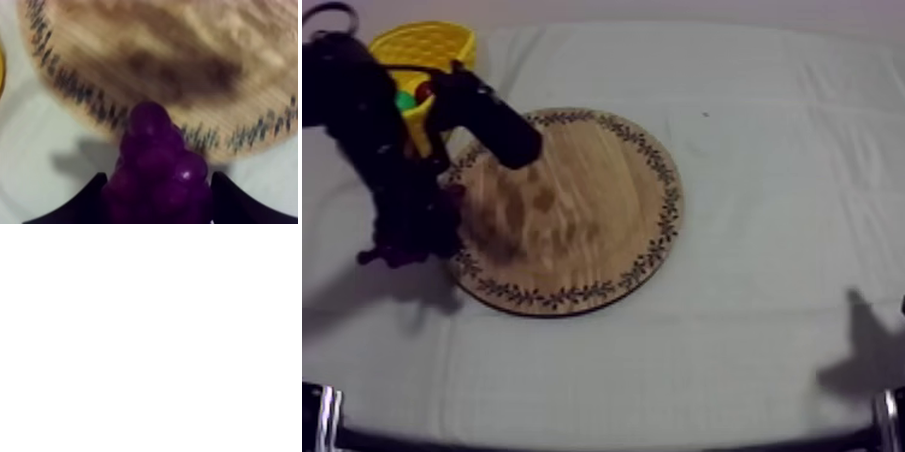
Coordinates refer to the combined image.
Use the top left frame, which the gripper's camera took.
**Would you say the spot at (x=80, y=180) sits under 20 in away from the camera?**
Yep

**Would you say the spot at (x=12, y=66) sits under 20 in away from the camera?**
Yep

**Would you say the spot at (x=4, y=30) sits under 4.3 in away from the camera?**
Nope

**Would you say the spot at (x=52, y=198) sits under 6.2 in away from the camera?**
Nope

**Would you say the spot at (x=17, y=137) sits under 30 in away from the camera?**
Yep

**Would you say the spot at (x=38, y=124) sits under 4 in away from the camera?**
Nope

